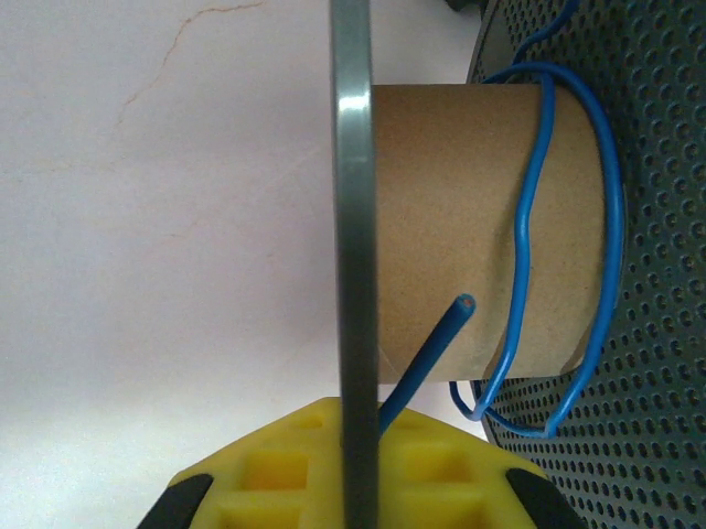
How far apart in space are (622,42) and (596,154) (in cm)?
2.5

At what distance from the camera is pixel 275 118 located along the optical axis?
228mm

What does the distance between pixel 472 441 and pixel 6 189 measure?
0.26 metres

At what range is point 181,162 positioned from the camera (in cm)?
22.6

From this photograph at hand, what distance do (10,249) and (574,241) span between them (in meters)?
0.26

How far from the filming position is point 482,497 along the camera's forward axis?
2.34 inches

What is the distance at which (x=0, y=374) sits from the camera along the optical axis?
228mm

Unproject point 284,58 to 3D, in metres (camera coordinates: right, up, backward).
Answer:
(-0.036, 0.107, -0.226)

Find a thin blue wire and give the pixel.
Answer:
(614, 220)

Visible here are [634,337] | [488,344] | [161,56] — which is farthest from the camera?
[161,56]

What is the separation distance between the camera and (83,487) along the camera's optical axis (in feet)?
0.77

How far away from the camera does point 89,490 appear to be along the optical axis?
23.4 centimetres

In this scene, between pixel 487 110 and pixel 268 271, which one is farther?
pixel 268 271

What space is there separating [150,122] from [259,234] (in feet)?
0.26

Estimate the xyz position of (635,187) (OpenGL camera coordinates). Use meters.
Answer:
(0.065, 0.017, -0.098)

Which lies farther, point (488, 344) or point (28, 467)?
point (28, 467)

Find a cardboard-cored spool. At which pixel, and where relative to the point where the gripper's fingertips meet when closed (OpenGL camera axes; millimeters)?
(464, 231), offset (26, 43, -15)

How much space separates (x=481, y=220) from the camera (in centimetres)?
10.9

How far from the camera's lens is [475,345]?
12.1 cm
